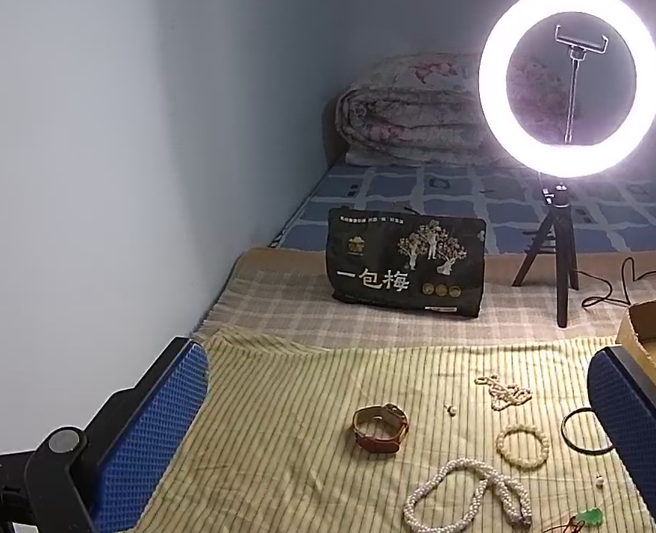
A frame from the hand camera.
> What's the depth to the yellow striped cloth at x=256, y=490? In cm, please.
42.6cm.
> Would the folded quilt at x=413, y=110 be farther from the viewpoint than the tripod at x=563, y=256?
Yes.
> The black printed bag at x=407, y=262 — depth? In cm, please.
65.9cm.
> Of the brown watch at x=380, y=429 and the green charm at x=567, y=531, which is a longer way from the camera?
The brown watch.
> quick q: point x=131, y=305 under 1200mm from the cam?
Yes.
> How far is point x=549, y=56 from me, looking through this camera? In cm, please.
49.5cm.
